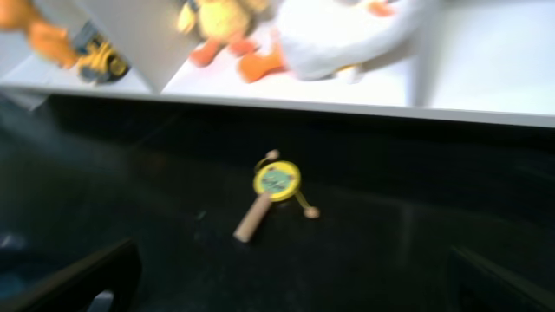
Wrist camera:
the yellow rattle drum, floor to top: 1.8 centimetres
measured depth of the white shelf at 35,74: 55.3 centimetres
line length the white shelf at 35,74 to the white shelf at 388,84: 65.4 centimetres
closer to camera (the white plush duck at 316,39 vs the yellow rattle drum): the white plush duck
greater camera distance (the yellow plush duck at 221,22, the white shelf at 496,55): the yellow plush duck
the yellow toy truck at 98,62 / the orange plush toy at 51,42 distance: 18.3 centimetres
